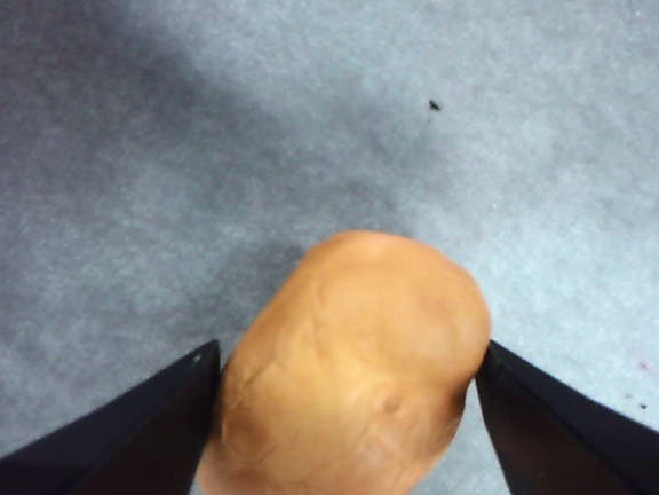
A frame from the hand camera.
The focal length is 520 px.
What's the distance from my viewpoint to the spot at (498,273) (cm)? A rough figure will do.
=> 16
Estimate the distance between the camera and the potato at pixel (362,308). In cm, please. A rough figure will do.
=> 10
i need the depth for the spot at (316,50)
In cm, please. A rough figure will do.
=> 15
